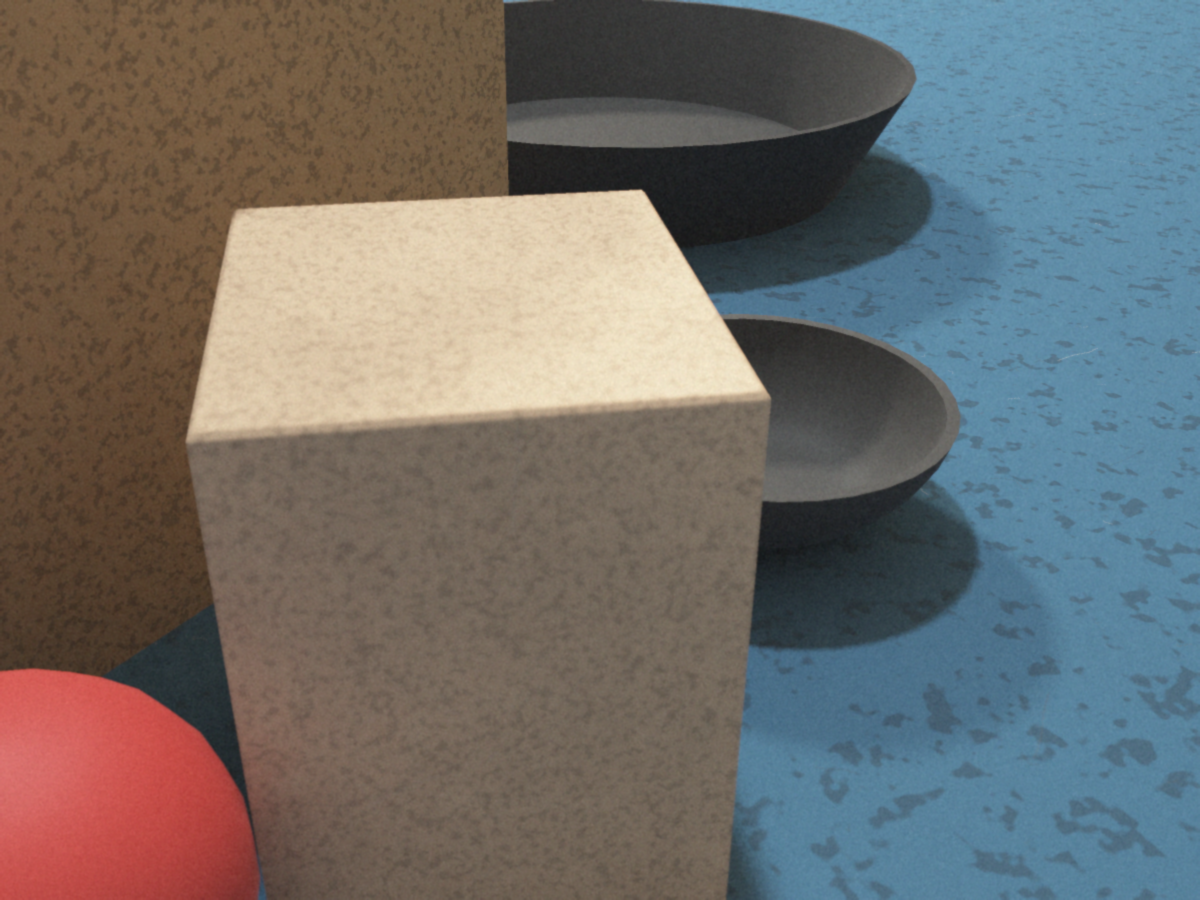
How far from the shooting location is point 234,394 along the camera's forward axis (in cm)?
15.9

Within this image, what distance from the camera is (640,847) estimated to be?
199 mm

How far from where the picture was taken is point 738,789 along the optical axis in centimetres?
23.2

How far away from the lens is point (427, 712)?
0.178m

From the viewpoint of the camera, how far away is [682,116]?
1.943ft

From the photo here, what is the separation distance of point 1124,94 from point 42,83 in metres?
0.581

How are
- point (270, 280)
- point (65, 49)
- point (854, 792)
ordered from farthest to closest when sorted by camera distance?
point (854, 792), point (65, 49), point (270, 280)

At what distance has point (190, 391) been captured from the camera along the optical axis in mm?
255

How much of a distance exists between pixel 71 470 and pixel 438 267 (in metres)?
0.089

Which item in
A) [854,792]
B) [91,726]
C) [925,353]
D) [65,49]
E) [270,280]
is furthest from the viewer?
[925,353]

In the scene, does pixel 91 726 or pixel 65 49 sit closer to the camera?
pixel 91 726

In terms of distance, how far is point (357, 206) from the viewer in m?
0.218

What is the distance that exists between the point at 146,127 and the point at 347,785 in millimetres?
124

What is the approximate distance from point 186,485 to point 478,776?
10.9cm

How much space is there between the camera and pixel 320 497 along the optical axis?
157mm

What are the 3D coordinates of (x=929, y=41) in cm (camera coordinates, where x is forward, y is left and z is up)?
(74.7, -19.3, 23.9)

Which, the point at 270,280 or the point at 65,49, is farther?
the point at 65,49

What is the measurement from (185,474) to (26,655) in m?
0.046

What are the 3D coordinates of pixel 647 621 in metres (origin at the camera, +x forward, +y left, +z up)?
(0.176, -0.007, -0.024)

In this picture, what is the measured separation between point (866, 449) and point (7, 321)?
199 millimetres

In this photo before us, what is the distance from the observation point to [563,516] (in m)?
0.165

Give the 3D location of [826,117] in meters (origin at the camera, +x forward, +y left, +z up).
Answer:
(0.560, -0.099, 0.146)
